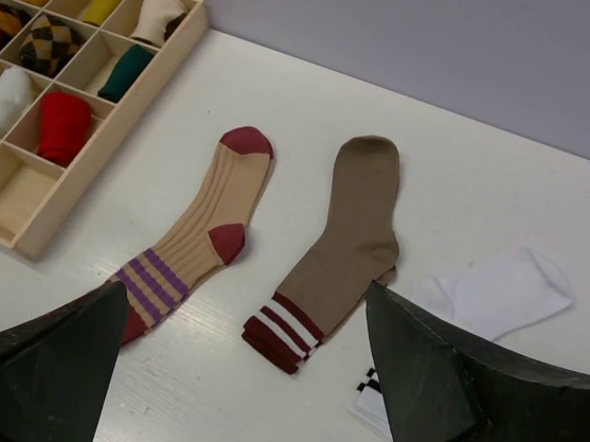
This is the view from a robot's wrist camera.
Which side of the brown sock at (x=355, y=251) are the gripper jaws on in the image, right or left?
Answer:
left
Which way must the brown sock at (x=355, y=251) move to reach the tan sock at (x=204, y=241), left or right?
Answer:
left
